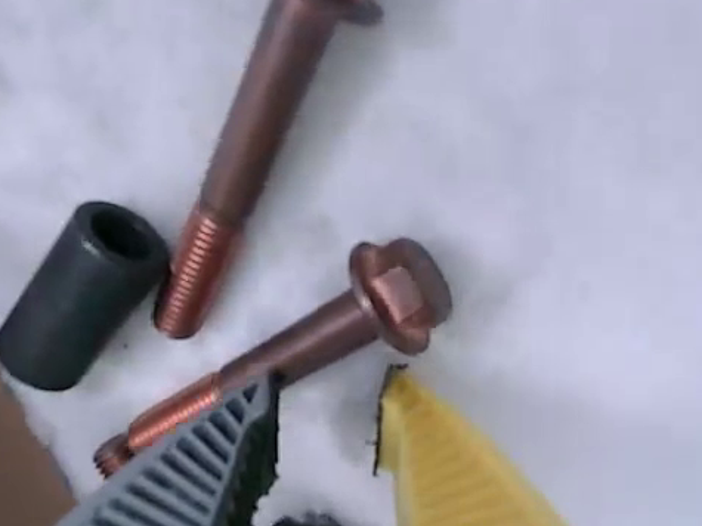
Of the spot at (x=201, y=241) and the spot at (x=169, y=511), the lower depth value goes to the spot at (x=169, y=511).
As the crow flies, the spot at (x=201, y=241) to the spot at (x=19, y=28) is 49 millimetres.
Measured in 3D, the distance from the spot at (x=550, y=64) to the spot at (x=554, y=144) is 13 millimetres.
